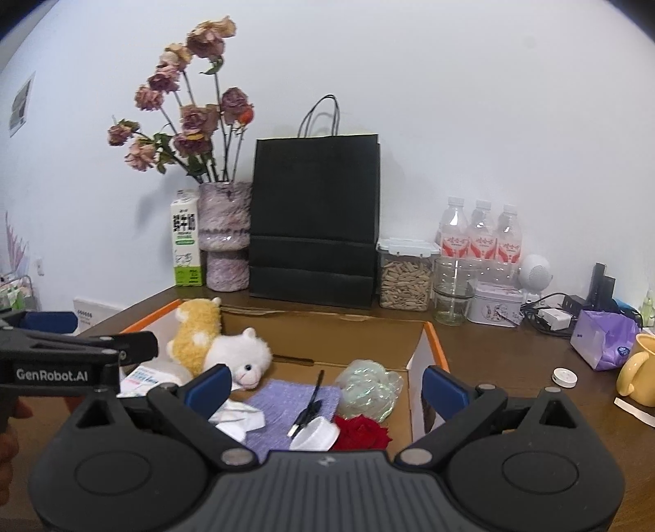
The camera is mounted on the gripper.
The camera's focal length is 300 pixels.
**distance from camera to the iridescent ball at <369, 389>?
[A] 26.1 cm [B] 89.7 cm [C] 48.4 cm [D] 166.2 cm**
A

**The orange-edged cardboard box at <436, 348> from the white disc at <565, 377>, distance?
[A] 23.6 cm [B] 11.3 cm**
A

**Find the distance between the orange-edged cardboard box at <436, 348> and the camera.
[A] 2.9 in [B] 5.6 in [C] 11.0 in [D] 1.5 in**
C

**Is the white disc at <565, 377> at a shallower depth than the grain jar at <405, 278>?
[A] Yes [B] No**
A

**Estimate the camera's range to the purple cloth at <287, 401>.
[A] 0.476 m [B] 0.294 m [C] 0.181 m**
B

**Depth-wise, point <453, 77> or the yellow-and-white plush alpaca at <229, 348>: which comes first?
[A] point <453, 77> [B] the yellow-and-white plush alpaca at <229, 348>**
B

